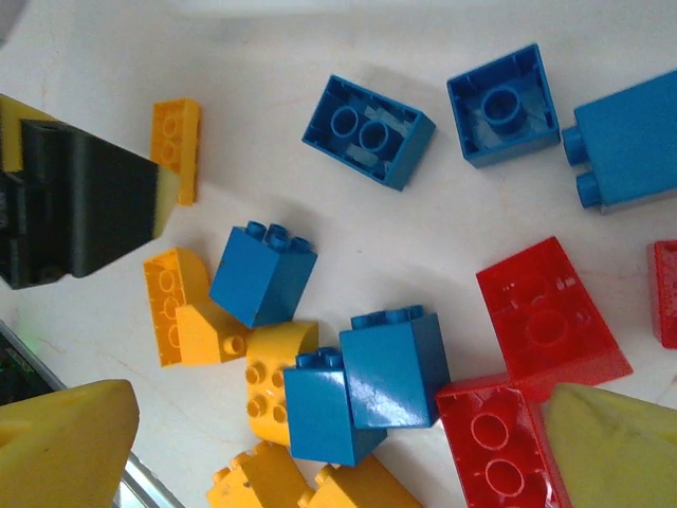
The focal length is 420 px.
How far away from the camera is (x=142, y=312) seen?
0.284m

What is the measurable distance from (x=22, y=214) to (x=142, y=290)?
0.138 meters

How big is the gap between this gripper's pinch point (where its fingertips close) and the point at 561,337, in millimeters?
78

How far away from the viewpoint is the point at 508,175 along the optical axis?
164 mm

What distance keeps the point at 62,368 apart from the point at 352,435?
288 millimetres

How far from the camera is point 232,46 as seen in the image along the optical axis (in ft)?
0.795

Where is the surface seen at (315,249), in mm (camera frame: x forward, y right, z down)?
(210, -10, -2)

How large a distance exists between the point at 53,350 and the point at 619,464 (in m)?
0.398

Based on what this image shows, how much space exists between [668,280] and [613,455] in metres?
0.073

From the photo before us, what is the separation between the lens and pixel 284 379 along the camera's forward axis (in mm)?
181

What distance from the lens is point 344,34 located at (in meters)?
0.203

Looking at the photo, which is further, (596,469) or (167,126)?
(167,126)

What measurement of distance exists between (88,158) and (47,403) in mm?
109

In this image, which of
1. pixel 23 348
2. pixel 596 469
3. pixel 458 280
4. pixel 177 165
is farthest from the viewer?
pixel 23 348

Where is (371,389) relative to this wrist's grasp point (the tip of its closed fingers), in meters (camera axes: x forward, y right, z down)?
(0.065, 0.012, 0.018)

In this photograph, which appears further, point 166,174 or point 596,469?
point 166,174

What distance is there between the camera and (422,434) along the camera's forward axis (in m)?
0.181

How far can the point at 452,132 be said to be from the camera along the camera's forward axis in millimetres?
176

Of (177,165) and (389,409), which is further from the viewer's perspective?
(177,165)

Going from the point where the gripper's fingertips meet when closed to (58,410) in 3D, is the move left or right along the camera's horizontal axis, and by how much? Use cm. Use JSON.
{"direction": "left", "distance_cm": 5.2}

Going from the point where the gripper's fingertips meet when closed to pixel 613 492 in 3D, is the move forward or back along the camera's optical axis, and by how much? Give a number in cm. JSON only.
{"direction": "back", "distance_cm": 2.1}

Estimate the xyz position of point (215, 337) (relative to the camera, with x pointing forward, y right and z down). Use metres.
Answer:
(0.203, -0.059, 0.041)

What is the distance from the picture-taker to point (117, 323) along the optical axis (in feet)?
0.977

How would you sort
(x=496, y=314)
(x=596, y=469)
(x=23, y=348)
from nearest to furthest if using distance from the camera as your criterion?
(x=596, y=469), (x=496, y=314), (x=23, y=348)

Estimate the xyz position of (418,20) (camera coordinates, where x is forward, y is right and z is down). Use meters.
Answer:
(0.184, 0.036, -0.104)

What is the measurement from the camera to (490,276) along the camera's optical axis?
15.9 cm

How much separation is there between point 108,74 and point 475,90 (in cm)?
27.9
